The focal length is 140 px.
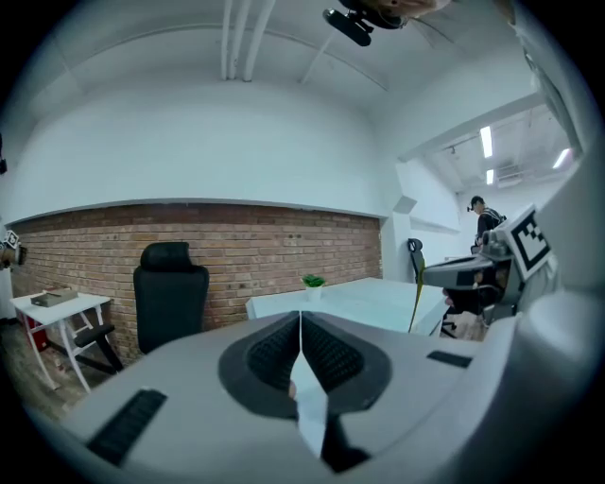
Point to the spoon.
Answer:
[418,292]

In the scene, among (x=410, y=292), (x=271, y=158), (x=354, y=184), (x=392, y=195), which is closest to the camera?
(x=410, y=292)

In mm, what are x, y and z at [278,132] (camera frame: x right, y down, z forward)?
(-208, -913, 1018)

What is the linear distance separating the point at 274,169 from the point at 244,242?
22.72 inches

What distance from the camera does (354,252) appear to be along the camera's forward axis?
139.1 centimetres

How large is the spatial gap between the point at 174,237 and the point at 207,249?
250 millimetres

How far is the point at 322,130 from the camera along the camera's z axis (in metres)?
1.227

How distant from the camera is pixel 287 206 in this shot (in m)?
1.073

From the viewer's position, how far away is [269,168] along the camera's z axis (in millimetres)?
962

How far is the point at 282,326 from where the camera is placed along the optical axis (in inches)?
3.33

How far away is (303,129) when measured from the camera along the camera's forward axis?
3.713ft

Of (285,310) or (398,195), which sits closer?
(285,310)

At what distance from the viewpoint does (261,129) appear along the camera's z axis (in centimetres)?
95.8

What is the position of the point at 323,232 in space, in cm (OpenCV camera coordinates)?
(18.3, -8.4, 126.3)

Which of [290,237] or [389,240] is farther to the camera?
[389,240]

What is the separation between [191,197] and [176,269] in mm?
447

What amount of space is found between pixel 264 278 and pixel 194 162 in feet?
3.115

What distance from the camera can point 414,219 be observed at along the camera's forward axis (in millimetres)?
1875
